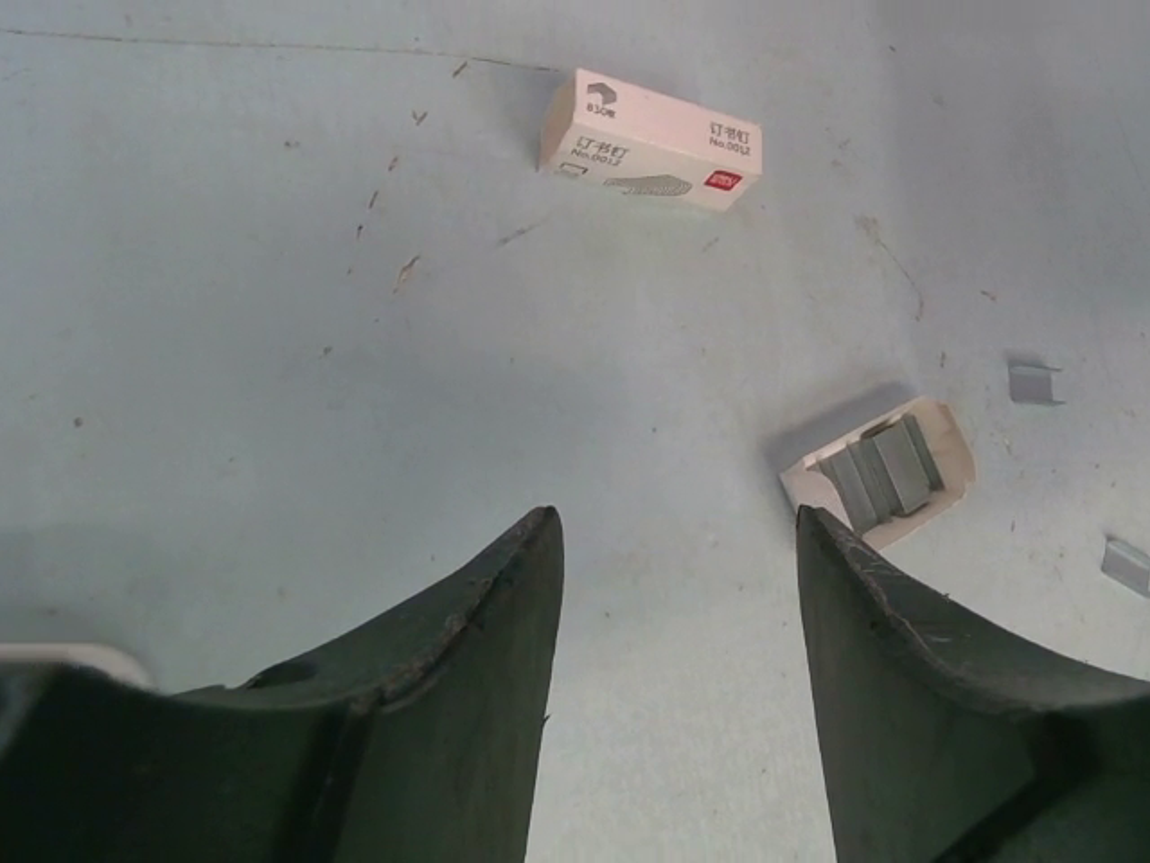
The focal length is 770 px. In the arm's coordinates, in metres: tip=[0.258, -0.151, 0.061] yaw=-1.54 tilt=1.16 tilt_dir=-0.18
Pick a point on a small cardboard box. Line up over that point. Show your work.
Small cardboard box: at (633, 139)
Where the gripper would land: (584, 549)
Offset right in the image ≈ -0.001 m
Offset up in the image ≈ 0.099 m
Image right, in the arm's axes = (cos(yaw), sin(yaw)) = (cos(-1.54), sin(-1.54)) = (0.031, -1.000)
Image up, in the arm's axes = (-sin(yaw), cos(yaw)) = (1.000, 0.031)
Move = offset right · image right + offset up · image up = -0.001 · (0.031, -1.000) + 0.099 · (1.000, 0.031) = (0.099, 0.004) m
New position = tip + move = (0.258, -0.151) + (0.099, 0.004) = (0.357, -0.147) m
Distance to move = √(0.099² + 0.004²) = 0.099 m
Lined up before the move (within 0.02 m)? 0.099 ≥ 0.02, so no
